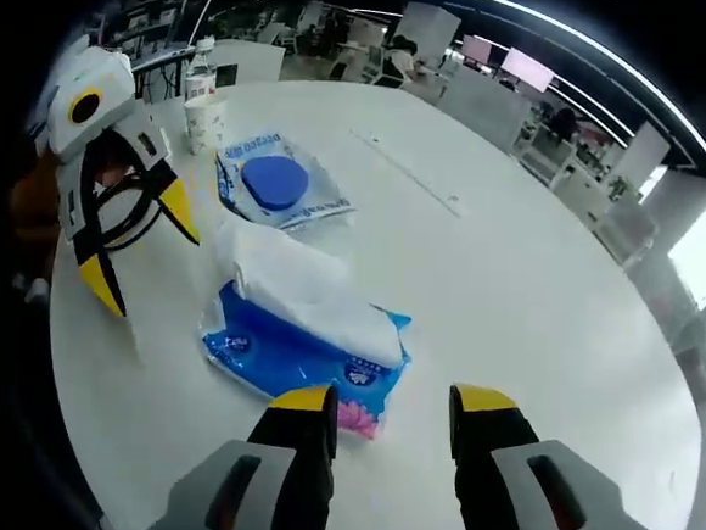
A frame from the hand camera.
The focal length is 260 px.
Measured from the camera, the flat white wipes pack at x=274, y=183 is 28.9 centimetres away.
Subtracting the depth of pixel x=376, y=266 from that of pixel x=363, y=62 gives 248.4 centimetres.
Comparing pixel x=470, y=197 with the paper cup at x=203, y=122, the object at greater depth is pixel x=470, y=197.
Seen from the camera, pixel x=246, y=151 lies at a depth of 32.0 centimetres.
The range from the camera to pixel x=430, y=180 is 42.2 centimetres.
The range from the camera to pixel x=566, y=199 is 221.4 centimetres.
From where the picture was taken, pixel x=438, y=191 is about 40.5 centimetres away.
